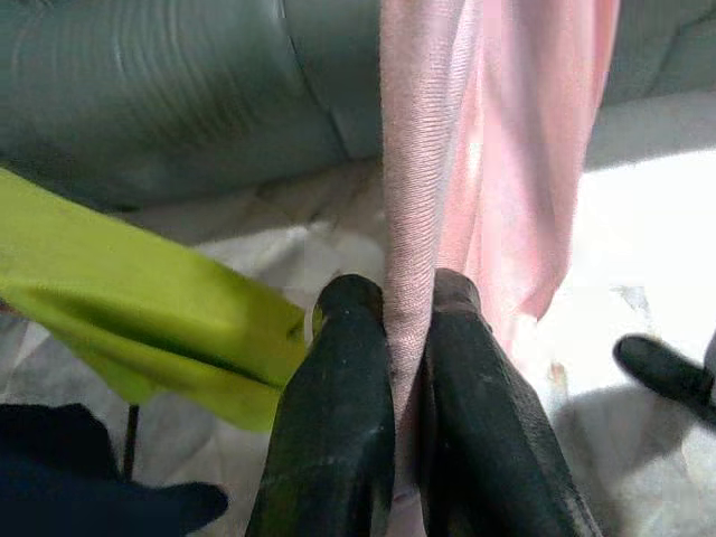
**Is the camera closer to the point at (363,302) than to the point at (256,217)? Answer yes or no.**
yes

**Estimate the camera's range to the cloth @ (407,280).**
~68 millimetres

**Looking at this photo, is the point at (284,263) or the point at (331,283) farther from where the picture was taken?**
the point at (284,263)

**Using depth, how far is the cloth @ (407,280) from the point at (331,283)?**
~15 millimetres

**What's the camera depth reading for the point at (670,294)?**
~698 millimetres

**How far off is the point at (655,471) from whoever took this picture?**
~623 millimetres

